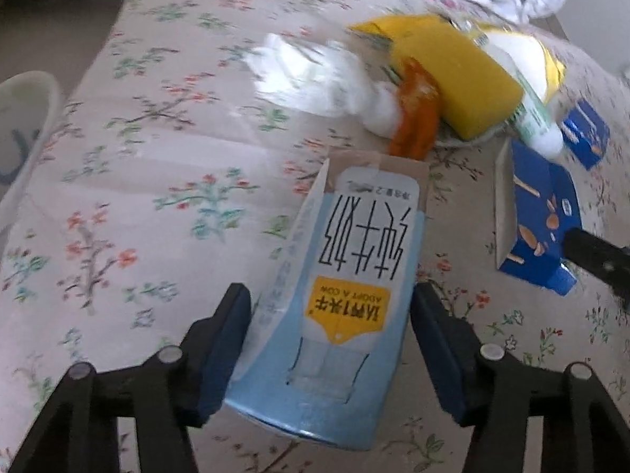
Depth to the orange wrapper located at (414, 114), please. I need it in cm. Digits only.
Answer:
18.3
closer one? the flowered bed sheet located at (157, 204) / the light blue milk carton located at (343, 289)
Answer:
light blue milk carton
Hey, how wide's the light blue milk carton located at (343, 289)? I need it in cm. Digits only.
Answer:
4.7
